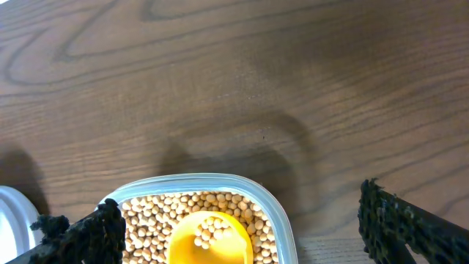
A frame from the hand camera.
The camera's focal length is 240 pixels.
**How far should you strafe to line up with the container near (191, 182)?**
That's 1.2 inches to the left.

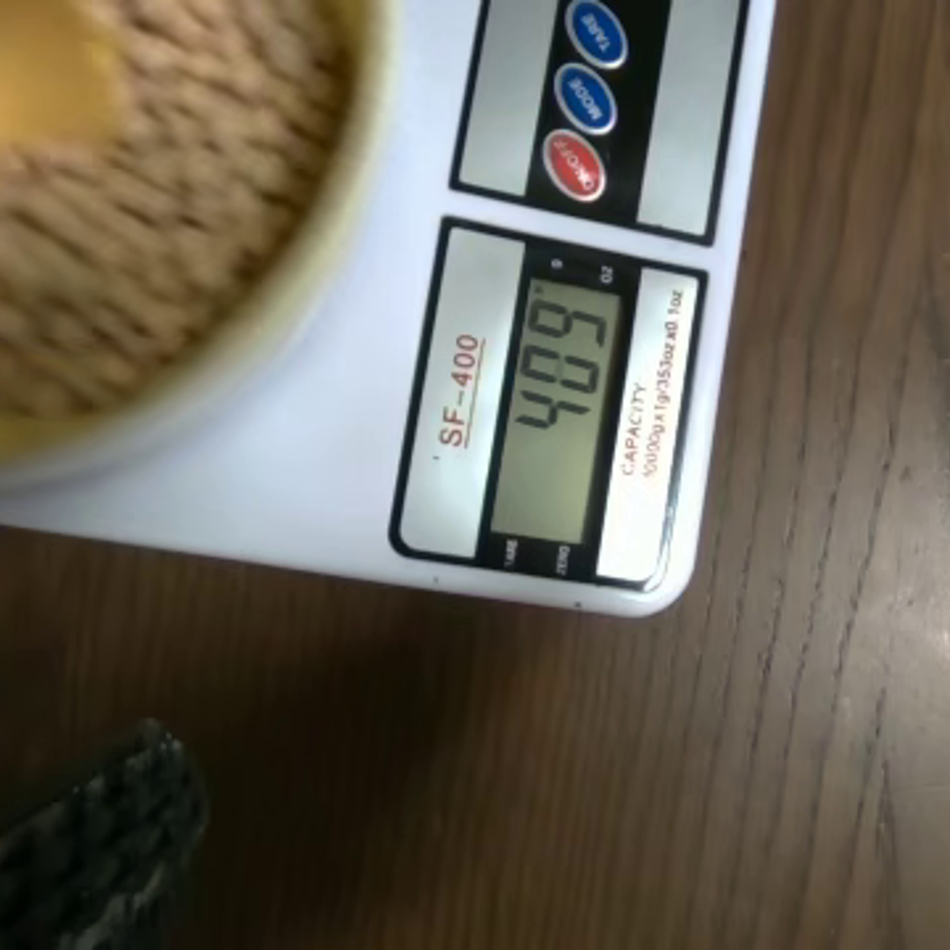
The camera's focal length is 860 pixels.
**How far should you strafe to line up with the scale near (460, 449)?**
That's 1.1 inches to the left.

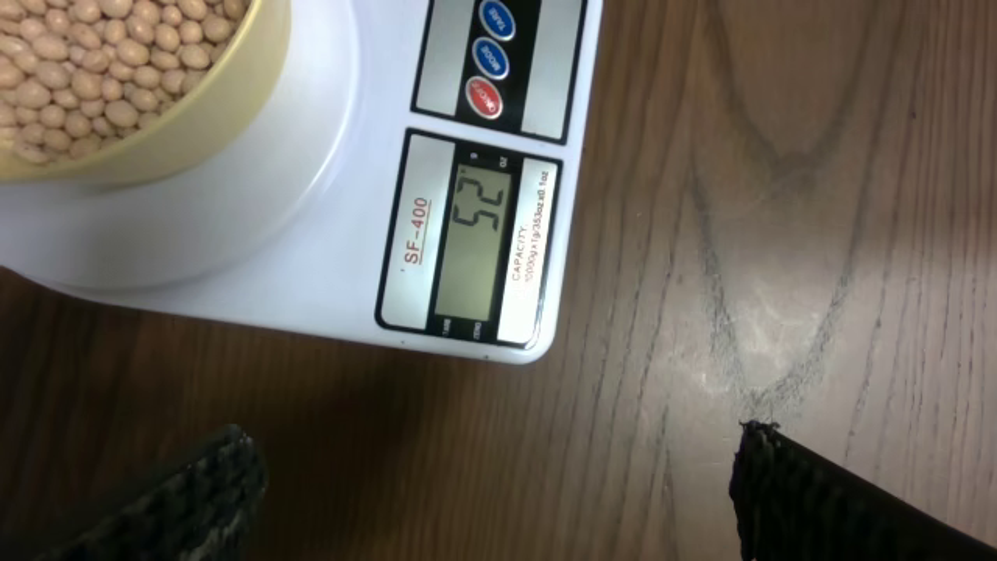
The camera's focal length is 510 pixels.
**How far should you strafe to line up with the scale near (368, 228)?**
That's 1.7 inches to the left.

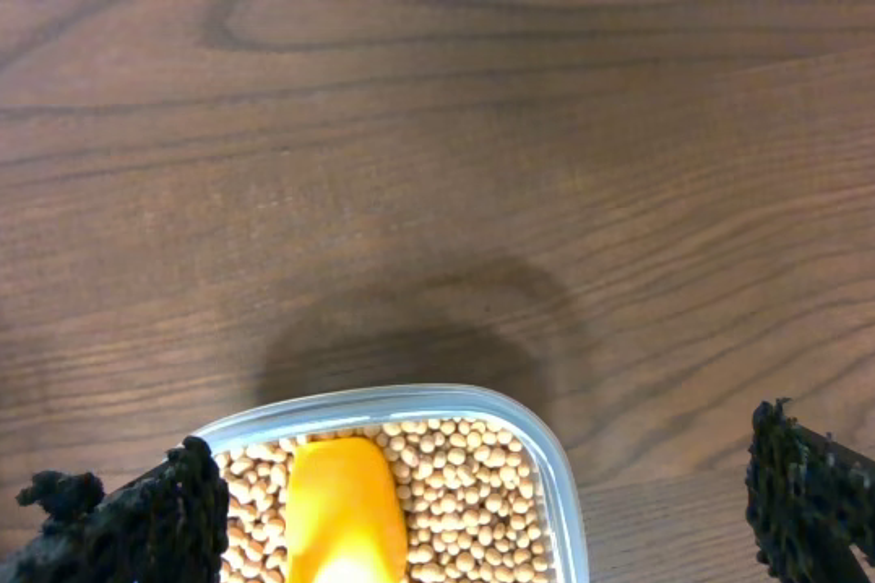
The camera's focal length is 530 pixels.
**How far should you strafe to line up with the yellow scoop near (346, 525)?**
That's 1.6 inches to the left.

